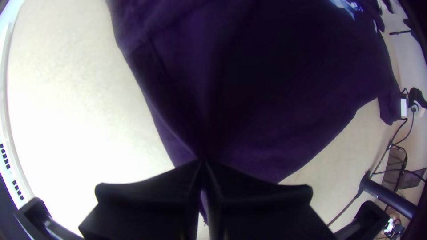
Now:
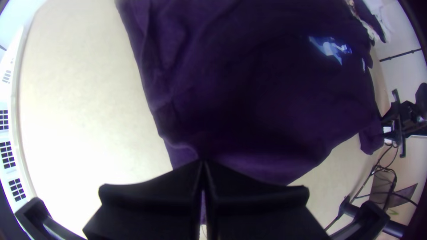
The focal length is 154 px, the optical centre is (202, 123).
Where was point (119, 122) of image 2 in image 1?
[92, 82]
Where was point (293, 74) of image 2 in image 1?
[306, 15]
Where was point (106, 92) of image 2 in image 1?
[79, 52]
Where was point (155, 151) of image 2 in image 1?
[134, 112]
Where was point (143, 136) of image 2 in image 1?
[119, 94]
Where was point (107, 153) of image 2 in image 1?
[81, 123]
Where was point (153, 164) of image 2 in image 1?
[133, 130]
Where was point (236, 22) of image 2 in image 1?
out of view
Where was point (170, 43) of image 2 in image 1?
out of view
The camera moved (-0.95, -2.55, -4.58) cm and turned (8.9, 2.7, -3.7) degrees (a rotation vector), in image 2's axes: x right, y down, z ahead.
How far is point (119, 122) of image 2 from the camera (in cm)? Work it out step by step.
In image 1: (92, 82)
Lens distortion: too large to triangulate
Estimated depth ≈ 15.5 cm
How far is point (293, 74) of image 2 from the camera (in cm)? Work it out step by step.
In image 1: (306, 15)
Lens distortion: too large to triangulate
Estimated depth ≈ 17.3 cm
